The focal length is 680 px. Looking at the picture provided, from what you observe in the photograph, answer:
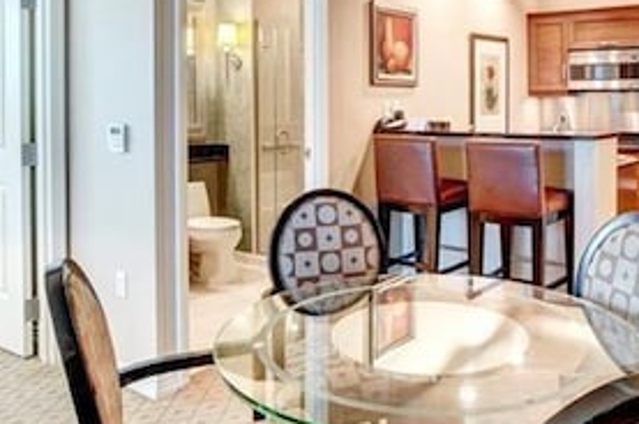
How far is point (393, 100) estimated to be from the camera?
466cm

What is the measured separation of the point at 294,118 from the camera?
18.2 feet

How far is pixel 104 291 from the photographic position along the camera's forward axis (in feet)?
11.2

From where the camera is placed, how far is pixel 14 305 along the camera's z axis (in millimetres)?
3694

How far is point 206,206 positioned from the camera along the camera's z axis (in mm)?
5457

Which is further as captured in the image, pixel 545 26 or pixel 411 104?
pixel 545 26

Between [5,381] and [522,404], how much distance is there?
8.84 ft

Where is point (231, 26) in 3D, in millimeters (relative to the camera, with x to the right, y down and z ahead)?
(-702, -1531, 5526)

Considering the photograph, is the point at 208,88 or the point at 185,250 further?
the point at 208,88

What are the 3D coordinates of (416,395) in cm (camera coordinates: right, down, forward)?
(23, 42, 163)

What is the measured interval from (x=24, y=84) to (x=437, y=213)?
2.25m

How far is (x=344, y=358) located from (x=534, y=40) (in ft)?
17.3

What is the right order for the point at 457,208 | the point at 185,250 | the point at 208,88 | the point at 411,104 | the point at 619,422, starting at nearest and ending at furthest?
the point at 619,422
the point at 185,250
the point at 457,208
the point at 411,104
the point at 208,88

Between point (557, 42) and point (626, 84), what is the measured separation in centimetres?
78

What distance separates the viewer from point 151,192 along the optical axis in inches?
120

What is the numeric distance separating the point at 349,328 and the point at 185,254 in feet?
4.29

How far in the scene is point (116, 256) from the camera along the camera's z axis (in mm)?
3307

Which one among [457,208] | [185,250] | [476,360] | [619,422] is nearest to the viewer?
[619,422]

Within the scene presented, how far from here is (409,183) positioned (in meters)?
3.95

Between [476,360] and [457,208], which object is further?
[457,208]

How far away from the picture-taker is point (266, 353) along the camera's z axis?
1908 millimetres

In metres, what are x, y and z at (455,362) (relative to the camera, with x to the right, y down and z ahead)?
(0.36, 0.39, 1.82)

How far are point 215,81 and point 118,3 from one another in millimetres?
2610
